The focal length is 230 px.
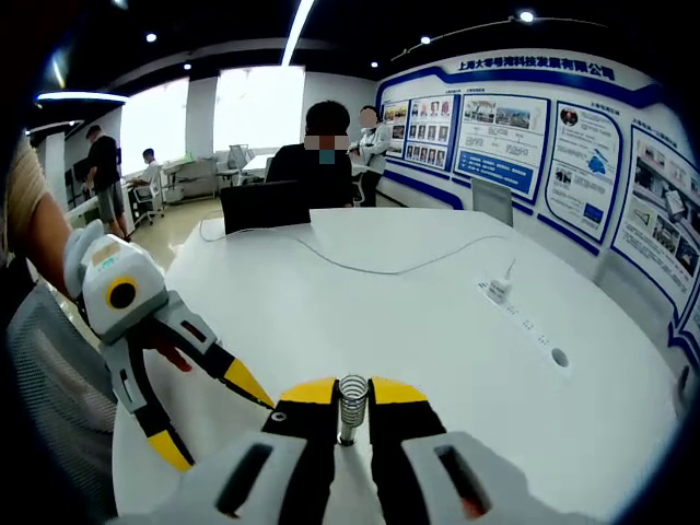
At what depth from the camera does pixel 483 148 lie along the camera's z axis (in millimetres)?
1954

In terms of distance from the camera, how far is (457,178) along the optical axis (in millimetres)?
2458

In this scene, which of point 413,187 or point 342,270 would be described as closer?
point 342,270

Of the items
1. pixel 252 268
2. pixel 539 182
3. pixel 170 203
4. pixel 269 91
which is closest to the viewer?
pixel 252 268

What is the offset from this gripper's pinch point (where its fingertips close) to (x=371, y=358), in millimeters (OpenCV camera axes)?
(15, 37, 122)

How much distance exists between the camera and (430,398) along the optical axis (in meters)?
0.202

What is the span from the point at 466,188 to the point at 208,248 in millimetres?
2694

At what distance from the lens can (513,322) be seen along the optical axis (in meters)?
0.310

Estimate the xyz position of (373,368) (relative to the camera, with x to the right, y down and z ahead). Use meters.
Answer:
(0.021, 0.106, 0.235)

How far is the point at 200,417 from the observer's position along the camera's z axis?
0.150 m

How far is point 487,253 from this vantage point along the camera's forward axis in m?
0.543

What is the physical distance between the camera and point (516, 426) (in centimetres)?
15.9

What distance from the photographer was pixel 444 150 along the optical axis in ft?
8.345

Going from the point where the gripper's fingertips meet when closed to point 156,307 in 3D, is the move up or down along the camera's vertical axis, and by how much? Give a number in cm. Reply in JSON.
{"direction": "up", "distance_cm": 3.2}

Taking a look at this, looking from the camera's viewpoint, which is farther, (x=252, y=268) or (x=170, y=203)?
(x=170, y=203)

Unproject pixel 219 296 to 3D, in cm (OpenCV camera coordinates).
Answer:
(-20.5, 4.0, 30.7)

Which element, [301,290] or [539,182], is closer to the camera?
[301,290]

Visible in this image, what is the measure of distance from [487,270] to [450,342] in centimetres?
27.0

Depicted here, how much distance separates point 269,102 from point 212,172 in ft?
5.685

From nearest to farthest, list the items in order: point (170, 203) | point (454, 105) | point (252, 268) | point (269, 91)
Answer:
point (252, 268) < point (454, 105) < point (269, 91) < point (170, 203)

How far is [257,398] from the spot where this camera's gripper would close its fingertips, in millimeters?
85

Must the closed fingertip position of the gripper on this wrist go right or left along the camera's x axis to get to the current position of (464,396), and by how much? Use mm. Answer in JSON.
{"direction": "right", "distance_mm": 115}

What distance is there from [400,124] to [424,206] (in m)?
1.583

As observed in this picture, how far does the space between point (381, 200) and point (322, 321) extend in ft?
13.692

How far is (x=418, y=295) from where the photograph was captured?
35.7 cm

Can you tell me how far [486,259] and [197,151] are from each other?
4.854 meters

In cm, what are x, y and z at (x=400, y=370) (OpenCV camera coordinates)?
(5.1, 10.9, 23.4)
